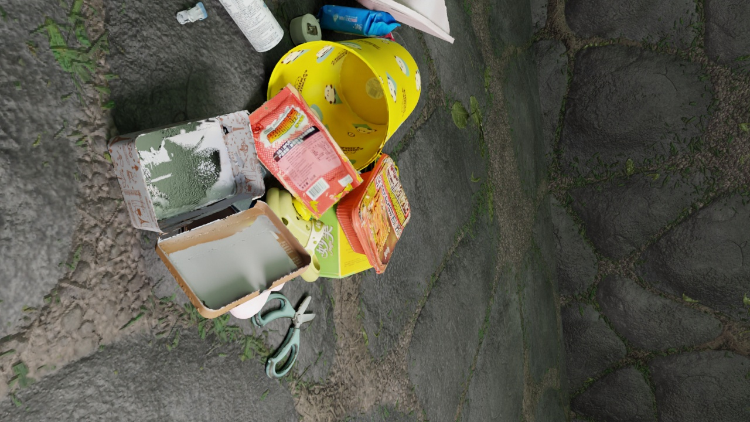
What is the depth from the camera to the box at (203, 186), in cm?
72.9
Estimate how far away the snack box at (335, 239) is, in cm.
108.8
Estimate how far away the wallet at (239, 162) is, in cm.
84.3
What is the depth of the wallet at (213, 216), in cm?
82.3
